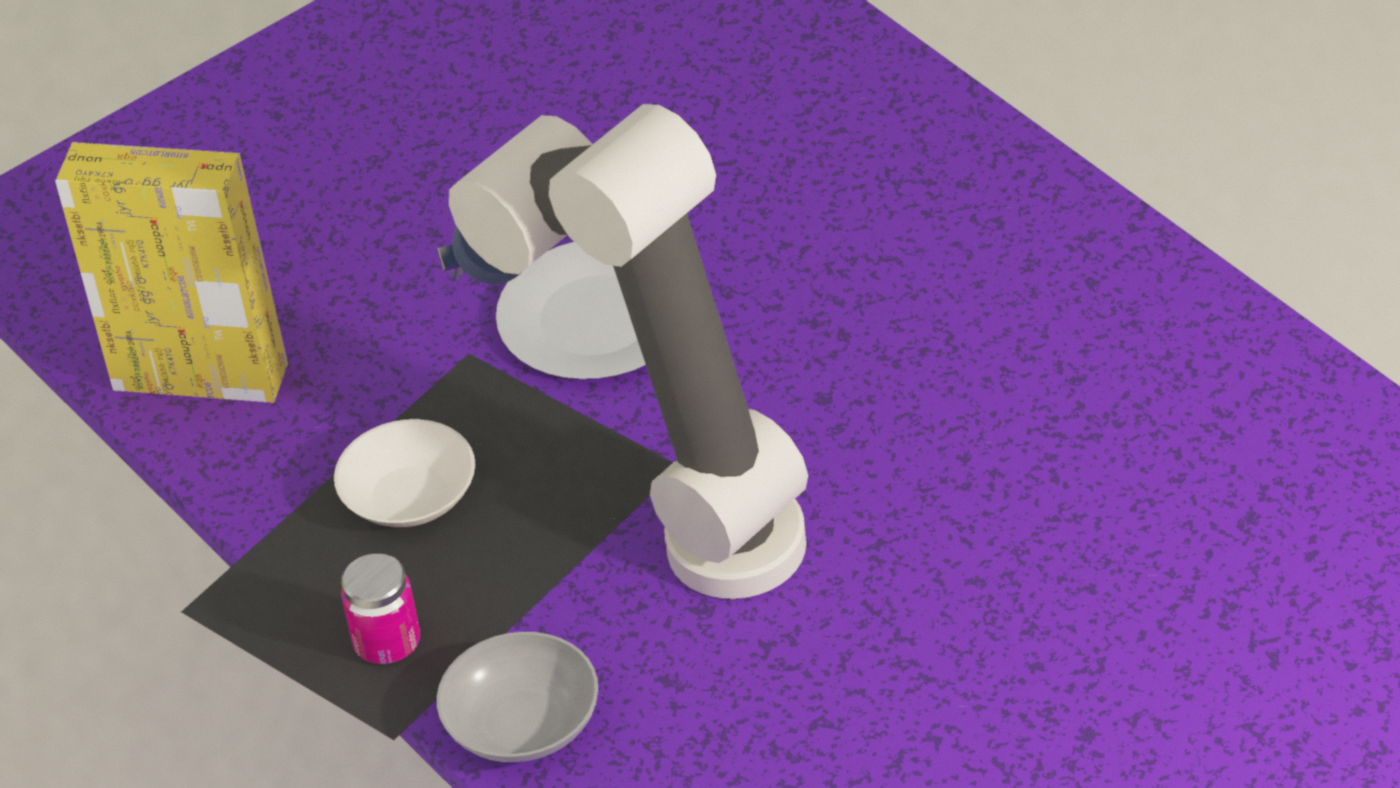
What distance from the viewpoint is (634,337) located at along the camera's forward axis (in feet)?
13.522

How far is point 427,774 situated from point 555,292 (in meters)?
0.919

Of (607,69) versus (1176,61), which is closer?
(607,69)

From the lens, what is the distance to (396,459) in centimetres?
402.2

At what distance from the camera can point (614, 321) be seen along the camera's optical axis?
4140 mm

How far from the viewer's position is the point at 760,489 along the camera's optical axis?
12.487 ft

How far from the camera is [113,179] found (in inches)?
154.55

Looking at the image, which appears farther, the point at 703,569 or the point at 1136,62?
the point at 1136,62

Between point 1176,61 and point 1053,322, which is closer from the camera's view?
point 1053,322

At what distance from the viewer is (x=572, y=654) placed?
3791mm

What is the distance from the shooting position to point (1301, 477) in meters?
3.910

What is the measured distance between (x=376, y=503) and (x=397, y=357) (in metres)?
0.207

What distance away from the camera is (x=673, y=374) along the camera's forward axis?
12.211ft

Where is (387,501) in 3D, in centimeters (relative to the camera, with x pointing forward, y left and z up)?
(399.1, 30.8, -10.6)

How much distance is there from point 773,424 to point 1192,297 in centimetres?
52.0

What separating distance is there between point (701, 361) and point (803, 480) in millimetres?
198

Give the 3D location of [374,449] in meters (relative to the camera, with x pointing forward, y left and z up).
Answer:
(4.017, 0.323, -0.055)
